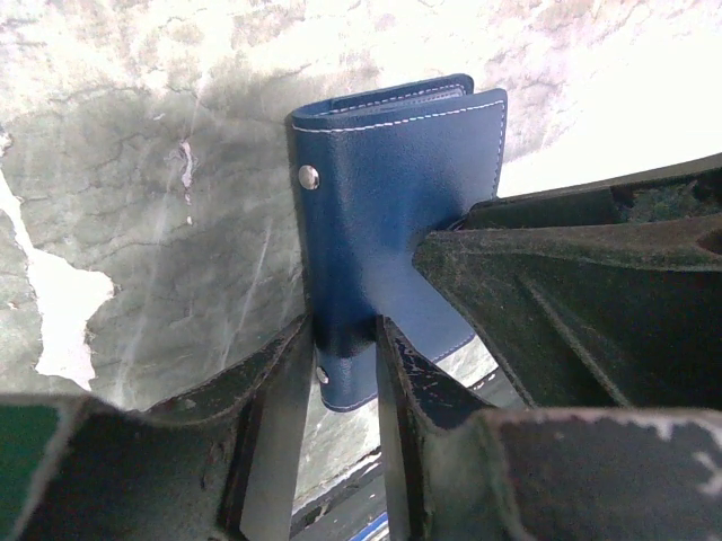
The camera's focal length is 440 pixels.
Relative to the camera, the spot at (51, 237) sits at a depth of 9 cm.
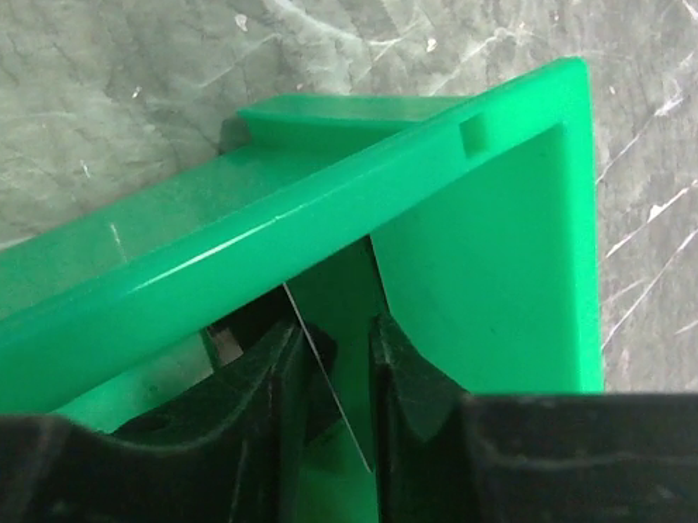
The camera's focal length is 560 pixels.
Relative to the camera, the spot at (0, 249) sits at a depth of 12 cm.
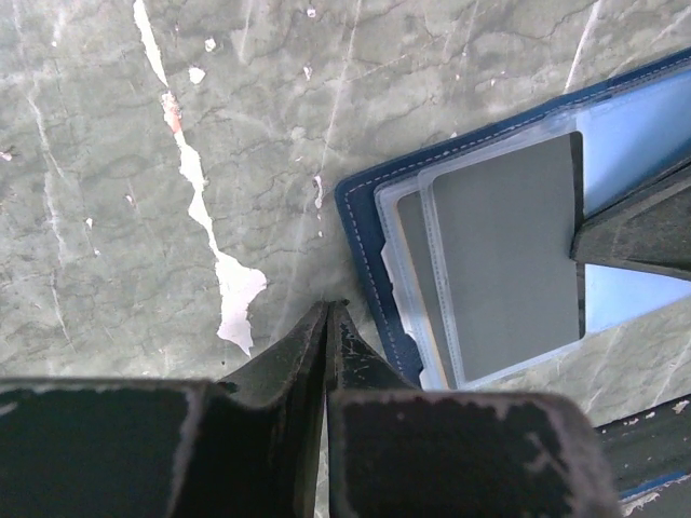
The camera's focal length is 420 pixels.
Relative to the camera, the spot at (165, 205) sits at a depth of 13 cm.
